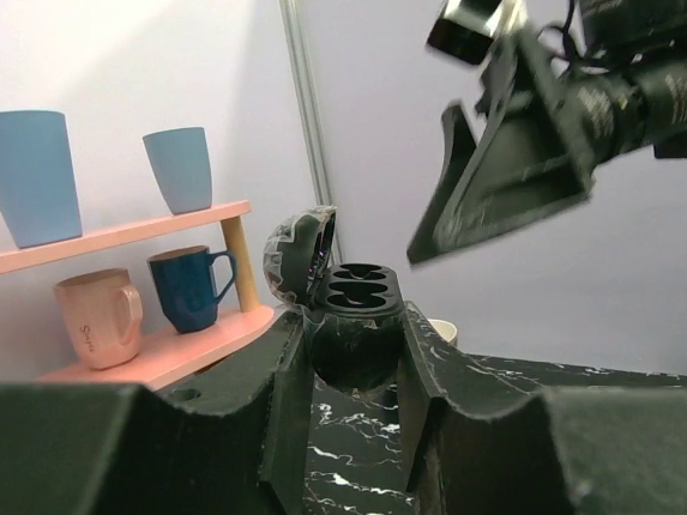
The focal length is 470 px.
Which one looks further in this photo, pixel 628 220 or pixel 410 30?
pixel 410 30

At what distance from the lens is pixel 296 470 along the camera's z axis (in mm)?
88

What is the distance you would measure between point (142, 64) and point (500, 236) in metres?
0.728

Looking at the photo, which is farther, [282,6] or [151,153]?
[282,6]

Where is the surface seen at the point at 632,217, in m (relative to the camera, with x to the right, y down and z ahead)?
(0.457, -0.063, 0.717)

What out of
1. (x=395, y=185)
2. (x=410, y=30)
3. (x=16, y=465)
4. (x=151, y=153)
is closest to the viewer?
(x=16, y=465)

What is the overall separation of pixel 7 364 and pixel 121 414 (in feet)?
2.407

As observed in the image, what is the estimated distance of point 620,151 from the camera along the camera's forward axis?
27.4 centimetres

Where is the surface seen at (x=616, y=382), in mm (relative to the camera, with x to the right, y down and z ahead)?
(414, 190, 689)

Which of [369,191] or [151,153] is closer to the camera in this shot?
[151,153]

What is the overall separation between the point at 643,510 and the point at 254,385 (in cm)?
6.3

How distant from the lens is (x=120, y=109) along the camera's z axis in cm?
73.5

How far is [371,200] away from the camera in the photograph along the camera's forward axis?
3.324ft

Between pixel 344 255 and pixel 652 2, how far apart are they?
2.851 ft

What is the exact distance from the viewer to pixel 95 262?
70.5 centimetres

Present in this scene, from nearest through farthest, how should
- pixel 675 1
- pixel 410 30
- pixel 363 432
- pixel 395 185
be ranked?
1. pixel 675 1
2. pixel 363 432
3. pixel 410 30
4. pixel 395 185

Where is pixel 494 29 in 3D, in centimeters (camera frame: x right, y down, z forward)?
(9.3, -14.1, 28.0)

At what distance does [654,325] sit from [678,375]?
8.6 cm

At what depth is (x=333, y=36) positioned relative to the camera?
37.91 inches

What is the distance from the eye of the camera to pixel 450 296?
95.0 cm

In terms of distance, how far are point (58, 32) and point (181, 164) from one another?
29.0cm

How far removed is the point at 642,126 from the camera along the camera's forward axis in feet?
0.889

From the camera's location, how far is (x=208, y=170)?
635 millimetres
